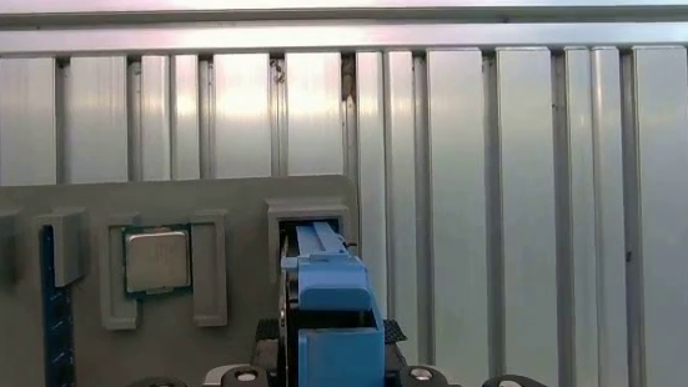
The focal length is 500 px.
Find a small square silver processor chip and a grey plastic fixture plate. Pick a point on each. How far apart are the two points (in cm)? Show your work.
Small square silver processor chip: at (157, 260), depth ≈ 25.6 cm
Grey plastic fixture plate: at (8, 347), depth ≈ 26.3 cm
Gap in the image plane ≈ 9.6 cm
Depth gap = 26.3 − 25.6 = 0.7 cm
Total distance = √(gap in the image plane² + depth gap²) = √(9.6² + 0.7²) = 9.6 cm
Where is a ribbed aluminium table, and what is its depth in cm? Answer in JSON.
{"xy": [521, 221], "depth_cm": 27.9}
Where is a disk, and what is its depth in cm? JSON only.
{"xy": [334, 328], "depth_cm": 12.2}
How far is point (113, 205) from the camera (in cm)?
26.5
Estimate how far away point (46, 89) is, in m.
0.276
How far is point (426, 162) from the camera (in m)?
0.280
